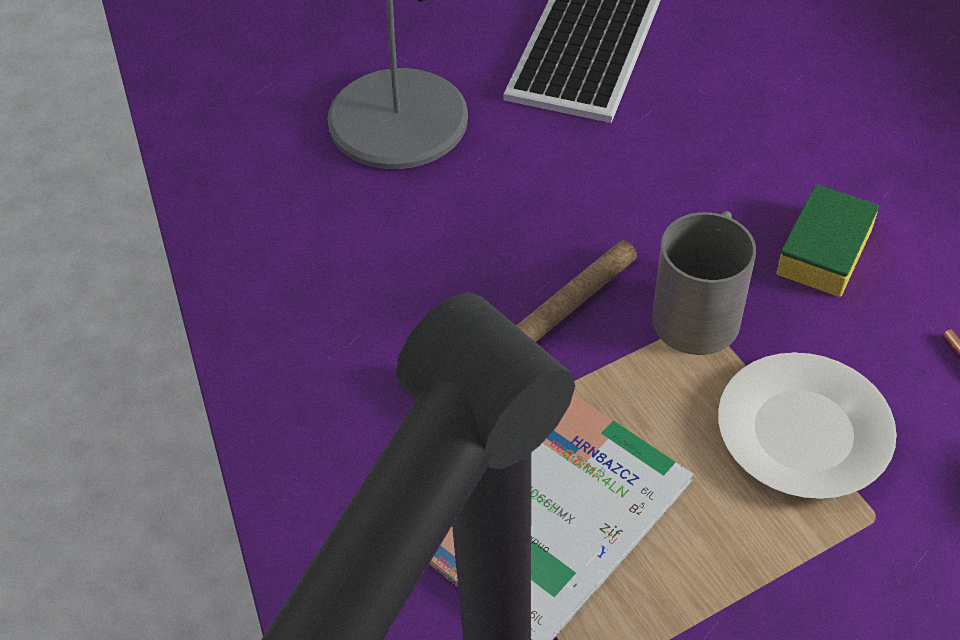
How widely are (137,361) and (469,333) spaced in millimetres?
1900

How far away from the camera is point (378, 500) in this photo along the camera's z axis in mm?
508

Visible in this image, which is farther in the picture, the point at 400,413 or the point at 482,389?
the point at 400,413

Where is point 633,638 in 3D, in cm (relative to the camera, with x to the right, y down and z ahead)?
(12.9, 26.8, 108.5)

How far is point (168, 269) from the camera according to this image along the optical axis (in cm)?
247.2

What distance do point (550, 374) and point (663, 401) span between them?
2.371 feet

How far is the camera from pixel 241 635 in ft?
6.554

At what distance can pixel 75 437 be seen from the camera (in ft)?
7.333

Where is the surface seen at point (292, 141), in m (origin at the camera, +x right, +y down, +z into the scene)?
(-0.214, -0.204, 1.473)

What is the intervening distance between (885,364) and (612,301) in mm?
274

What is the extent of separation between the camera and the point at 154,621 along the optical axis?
2016 mm

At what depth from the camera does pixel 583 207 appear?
1398 mm

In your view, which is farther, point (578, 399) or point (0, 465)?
point (0, 465)

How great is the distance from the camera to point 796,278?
1.320 m

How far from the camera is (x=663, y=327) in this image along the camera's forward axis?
4.154 feet

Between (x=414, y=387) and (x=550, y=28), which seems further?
(x=550, y=28)

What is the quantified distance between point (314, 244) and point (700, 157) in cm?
44.0
